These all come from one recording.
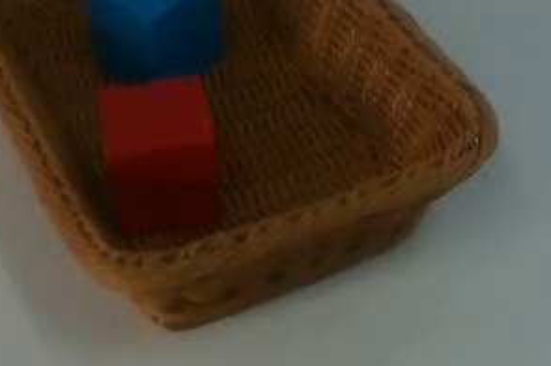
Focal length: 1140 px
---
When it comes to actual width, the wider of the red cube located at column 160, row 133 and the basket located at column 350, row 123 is the basket.
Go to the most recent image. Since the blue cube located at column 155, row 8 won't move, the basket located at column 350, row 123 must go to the left in the image to meet it.
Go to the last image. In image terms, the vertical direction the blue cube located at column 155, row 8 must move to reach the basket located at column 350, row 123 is down.
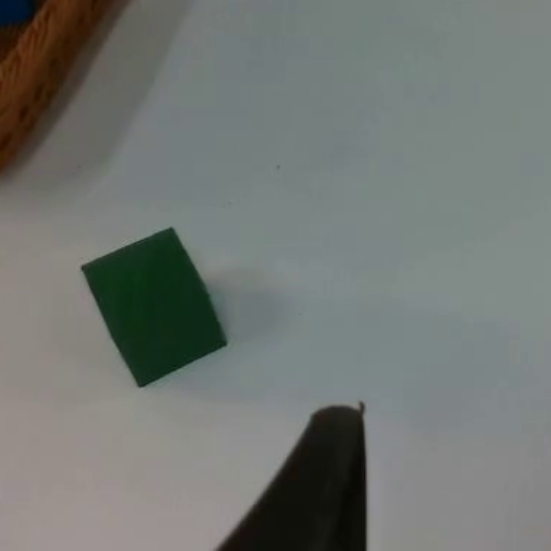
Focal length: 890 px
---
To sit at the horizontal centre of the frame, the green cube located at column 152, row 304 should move right.
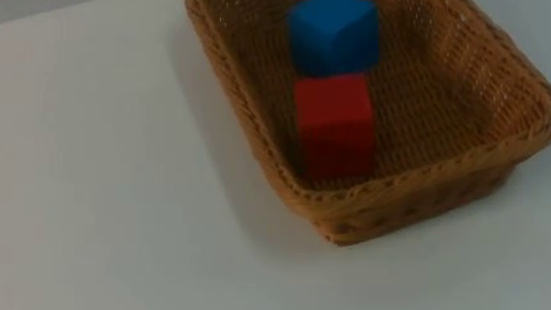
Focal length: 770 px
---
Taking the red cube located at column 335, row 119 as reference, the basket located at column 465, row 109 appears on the right side in the photo.
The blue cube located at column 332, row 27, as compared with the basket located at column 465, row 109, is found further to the left in the image.
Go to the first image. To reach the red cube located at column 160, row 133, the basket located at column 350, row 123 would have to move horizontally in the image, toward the left.
